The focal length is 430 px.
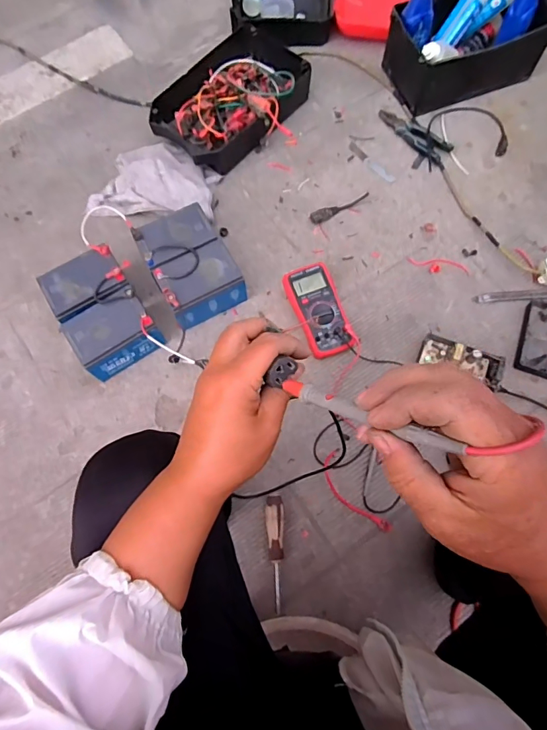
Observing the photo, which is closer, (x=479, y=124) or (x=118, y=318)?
(x=118, y=318)

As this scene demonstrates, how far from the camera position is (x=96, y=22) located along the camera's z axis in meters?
1.18

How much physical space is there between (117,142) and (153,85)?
0.19 metres

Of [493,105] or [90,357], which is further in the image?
[493,105]

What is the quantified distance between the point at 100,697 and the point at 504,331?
0.88 meters

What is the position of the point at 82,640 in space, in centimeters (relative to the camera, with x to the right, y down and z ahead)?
(-10.9, 15.7, 23.9)

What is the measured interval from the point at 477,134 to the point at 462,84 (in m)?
0.12

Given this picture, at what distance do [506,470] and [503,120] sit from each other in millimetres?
1129

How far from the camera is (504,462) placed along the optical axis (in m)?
0.20

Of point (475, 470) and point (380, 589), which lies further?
point (380, 589)

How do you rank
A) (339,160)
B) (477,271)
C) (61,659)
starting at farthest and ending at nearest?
(339,160)
(477,271)
(61,659)

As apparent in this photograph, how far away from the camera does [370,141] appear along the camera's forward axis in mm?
1026

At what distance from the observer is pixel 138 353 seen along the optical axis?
831mm

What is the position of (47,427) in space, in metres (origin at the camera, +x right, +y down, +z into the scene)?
(-0.438, 0.122, 0.822)

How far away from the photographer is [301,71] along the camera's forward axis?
3.353ft

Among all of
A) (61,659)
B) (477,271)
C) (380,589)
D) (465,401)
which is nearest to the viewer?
(465,401)

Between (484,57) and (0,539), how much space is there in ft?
4.62

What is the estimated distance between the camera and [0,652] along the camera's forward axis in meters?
0.24

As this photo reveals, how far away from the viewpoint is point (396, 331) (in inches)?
34.29

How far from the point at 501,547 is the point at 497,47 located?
118.2 centimetres

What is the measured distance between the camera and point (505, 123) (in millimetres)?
1028

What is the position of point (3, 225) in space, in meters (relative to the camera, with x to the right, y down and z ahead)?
(-0.610, -0.314, 0.969)

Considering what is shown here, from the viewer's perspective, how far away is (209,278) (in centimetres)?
81.1
